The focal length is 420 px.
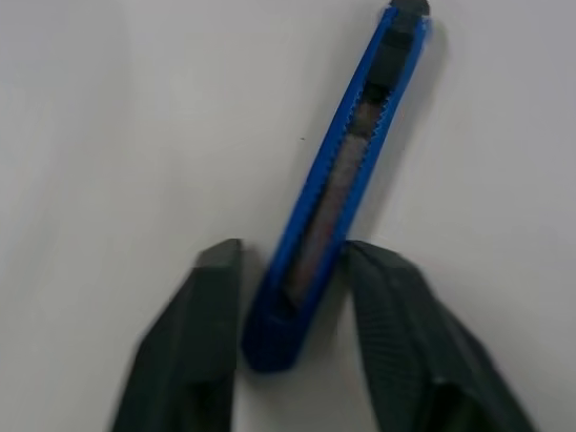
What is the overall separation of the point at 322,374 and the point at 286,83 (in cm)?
7.4

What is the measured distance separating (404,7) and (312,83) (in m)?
0.03

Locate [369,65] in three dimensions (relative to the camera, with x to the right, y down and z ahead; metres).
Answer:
(0.021, -0.039, 0.108)

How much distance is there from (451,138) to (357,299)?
4.8cm

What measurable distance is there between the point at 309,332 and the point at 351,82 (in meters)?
0.06

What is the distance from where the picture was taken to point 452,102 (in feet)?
0.36

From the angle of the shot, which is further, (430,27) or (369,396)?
(430,27)

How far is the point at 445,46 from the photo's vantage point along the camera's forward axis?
11.5cm

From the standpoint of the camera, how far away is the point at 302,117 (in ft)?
0.35

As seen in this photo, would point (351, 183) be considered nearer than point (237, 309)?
No

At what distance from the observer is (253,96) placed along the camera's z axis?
11.0 cm

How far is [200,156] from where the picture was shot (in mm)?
105

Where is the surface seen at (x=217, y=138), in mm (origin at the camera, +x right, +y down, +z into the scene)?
(-18, -20, 106)

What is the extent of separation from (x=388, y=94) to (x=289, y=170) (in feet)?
0.11

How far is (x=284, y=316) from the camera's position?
9.3 cm

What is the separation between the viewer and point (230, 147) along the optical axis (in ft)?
0.34

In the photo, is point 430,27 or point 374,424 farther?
point 430,27

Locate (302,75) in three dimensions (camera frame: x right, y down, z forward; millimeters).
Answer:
(4, -38, 112)

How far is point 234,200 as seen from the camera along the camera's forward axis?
101 millimetres

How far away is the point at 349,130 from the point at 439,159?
0.077ft

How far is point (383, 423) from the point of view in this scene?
0.07m
